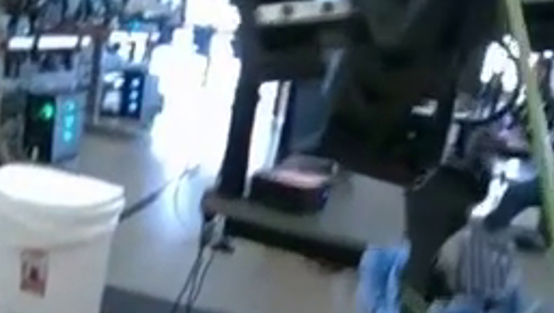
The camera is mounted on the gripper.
Taking the surface at (294, 9) as the reference, the surface at (80, 253) is farther away by 2005 mm.
Between the surface at (117, 14) and the surface at (402, 113), the object deeper in the scene is the surface at (117, 14).
The camera is separated from the surface at (119, 57) by 4930 mm.
The depth at the surface at (298, 63) is 346 mm.
